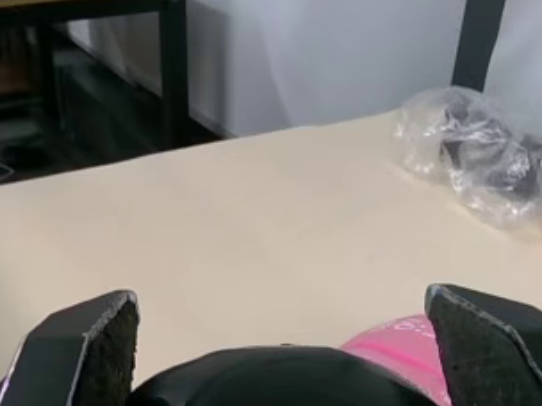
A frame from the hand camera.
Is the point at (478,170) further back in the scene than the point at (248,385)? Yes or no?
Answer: yes
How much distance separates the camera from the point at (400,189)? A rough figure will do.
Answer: about 81 cm
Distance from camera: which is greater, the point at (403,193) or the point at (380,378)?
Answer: the point at (403,193)
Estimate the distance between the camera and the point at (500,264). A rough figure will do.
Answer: about 68 cm
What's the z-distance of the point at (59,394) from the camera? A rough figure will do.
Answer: about 6 cm
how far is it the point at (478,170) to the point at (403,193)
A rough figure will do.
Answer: about 8 cm
